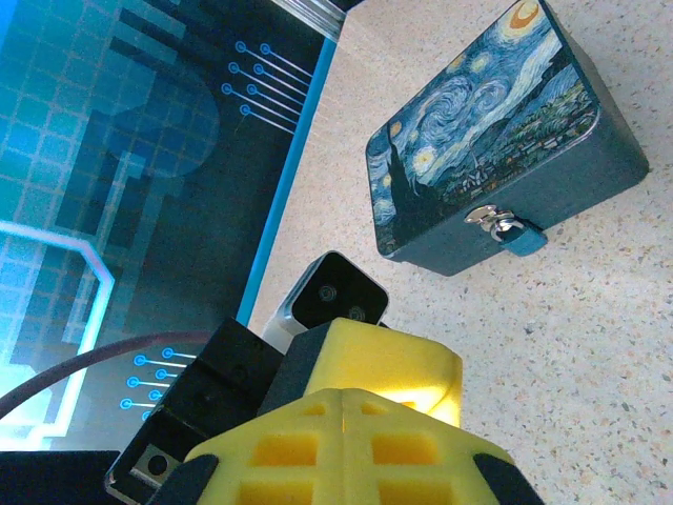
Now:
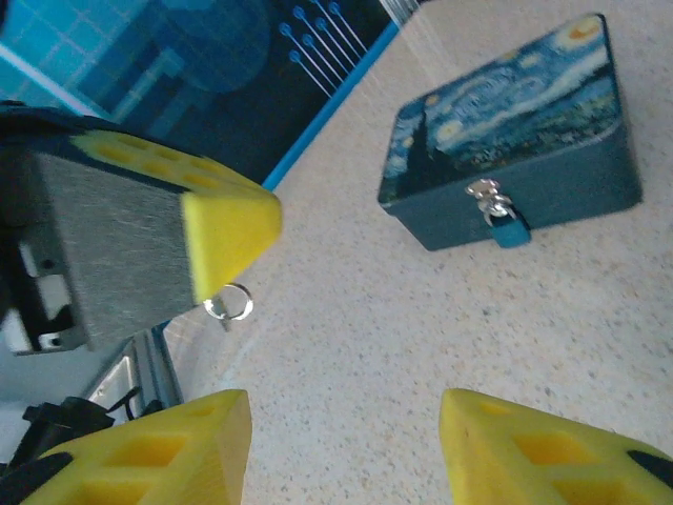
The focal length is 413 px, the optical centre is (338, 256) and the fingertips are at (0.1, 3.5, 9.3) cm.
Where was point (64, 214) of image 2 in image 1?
out of view
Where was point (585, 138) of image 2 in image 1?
[569, 140]
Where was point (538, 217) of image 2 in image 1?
[547, 217]
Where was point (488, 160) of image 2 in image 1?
[476, 185]
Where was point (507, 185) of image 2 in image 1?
[504, 203]
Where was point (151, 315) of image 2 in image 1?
out of view
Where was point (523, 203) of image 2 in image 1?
[527, 211]
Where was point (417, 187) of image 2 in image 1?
[415, 230]
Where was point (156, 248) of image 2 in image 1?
out of view
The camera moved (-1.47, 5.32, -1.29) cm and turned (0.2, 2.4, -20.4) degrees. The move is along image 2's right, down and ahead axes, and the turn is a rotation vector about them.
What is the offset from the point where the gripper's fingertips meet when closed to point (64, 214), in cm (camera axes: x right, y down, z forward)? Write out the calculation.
Same point in image 1: out of view, so can't triangulate
Estimated depth ~ 10.1 cm
Right of the camera = (x - centre x) * depth / focal length = (64 - 338) * 10.1 / 413 = -6.7 cm
Down from the camera = (y - centre y) * depth / focal length = (214 - 256) * 10.1 / 413 = -1.0 cm
Offset = (right, down, depth) - fingertips = (-6.7, -1.0, 10.1) - (0.1, 3.5, 9.3) = (-6.8, -4.5, 0.8) cm
Would the fingertips close on that exact spot? no
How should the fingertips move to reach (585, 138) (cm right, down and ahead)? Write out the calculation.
Same point in image 1: (569, 140)
Lens distortion: small
Without the rotation = (569, 140) rotated by (-0.2, -2.4, 20.4) degrees = (572, 227)
Shift in y = 227 - 138 = 89 px
Pixels from centre = 227 - 256 = -29 px
Depth = (focal length * move down - pixels from centre * move ahead) / shift = (413 * 5.32 - (-29) * (-1.29)) / 89 = (2197.16 - 37.41) / 89 = 2159.75 / 89 = 24.3 cm
Right of the camera ~ 14.7 cm
Down from the camera ~ -7.1 cm
Offset = (right, down, depth) - fingertips = (14.7, -7.1, 24.3) - (0.1, 3.5, 9.3) = (14.6, -10.6, 15.0) cm
Would the fingertips close on that exact spot? no
